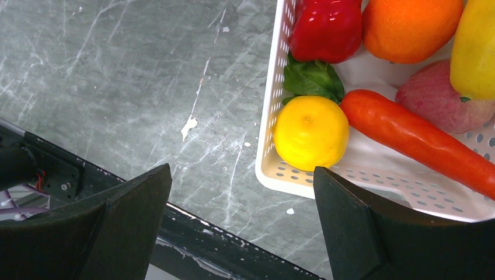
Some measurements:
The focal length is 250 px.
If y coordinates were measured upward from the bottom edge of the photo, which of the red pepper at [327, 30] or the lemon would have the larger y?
The red pepper
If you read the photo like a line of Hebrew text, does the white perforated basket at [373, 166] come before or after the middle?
Before
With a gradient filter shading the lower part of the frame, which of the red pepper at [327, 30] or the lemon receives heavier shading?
The lemon
